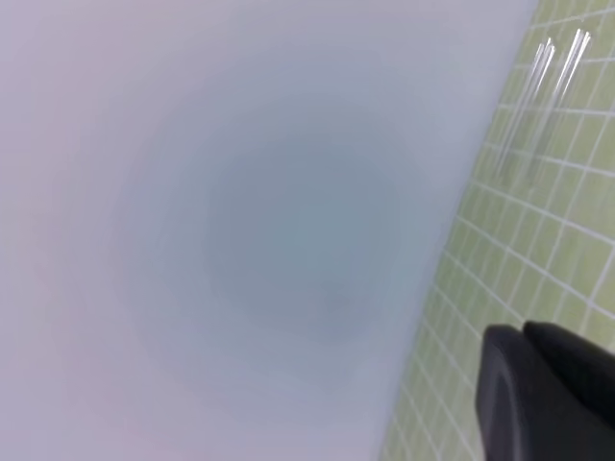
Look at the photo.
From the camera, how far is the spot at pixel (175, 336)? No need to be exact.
31 inches.
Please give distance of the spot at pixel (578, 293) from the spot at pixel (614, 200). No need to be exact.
3 inches.
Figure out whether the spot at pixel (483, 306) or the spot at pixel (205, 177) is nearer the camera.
The spot at pixel (483, 306).
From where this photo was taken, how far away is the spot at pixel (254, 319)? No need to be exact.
31 inches.
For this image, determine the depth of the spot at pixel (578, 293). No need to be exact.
19 inches.
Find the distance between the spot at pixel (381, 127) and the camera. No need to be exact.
29 inches.
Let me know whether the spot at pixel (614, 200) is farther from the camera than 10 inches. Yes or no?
Yes.
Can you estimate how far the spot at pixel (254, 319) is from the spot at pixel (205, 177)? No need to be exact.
8 inches.
